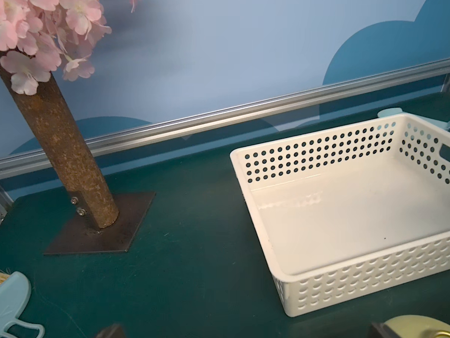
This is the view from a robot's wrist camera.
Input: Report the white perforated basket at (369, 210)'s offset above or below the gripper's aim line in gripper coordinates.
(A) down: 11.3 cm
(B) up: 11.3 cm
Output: (A) down: 11.3 cm
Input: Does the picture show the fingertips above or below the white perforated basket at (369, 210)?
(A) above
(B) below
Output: (B) below
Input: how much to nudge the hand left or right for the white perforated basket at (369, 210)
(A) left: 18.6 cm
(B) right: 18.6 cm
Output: (B) right: 18.6 cm
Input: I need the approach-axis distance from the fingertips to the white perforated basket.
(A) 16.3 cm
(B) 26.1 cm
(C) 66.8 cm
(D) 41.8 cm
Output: (B) 26.1 cm
